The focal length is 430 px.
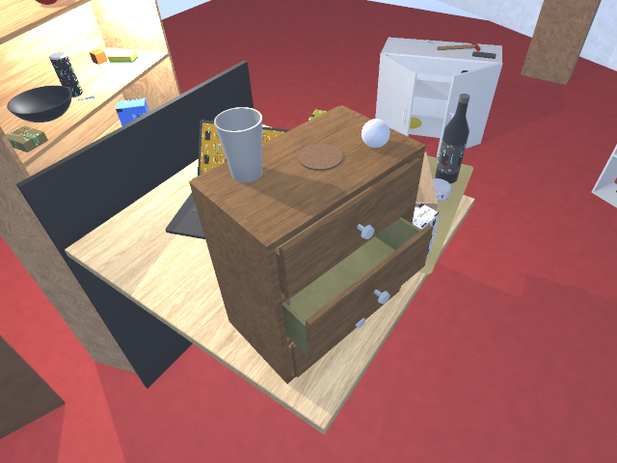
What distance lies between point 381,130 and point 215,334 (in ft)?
2.10

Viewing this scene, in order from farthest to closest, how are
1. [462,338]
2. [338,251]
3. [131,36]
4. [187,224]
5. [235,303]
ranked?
[462,338], [131,36], [187,224], [235,303], [338,251]

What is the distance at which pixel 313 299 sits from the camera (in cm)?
94.9

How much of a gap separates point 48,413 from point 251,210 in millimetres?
1732

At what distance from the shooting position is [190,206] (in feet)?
4.67

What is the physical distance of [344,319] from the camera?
849mm

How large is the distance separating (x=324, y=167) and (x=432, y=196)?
572 mm

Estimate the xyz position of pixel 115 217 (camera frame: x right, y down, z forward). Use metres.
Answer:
(-0.632, -0.046, 1.418)

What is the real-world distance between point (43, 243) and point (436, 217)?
123.0cm

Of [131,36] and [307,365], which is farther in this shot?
[131,36]

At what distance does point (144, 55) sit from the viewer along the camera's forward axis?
5.507 feet

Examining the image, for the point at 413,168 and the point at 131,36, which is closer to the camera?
the point at 413,168

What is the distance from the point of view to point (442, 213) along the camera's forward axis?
1.37 meters

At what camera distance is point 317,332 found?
2.605ft

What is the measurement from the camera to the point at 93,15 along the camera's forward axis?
5.483ft

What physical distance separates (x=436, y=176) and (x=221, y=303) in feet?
2.78

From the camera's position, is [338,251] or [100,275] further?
[100,275]

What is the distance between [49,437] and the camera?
1.79 meters

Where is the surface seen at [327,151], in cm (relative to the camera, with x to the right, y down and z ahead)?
(3.7, -15.5, 84.4)

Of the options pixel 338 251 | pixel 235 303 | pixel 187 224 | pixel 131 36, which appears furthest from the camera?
pixel 131 36

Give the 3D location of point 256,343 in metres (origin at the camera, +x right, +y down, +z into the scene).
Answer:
(-0.120, 0.261, 1.008)

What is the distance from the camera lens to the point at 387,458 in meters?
1.69

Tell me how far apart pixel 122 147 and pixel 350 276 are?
84.6 centimetres
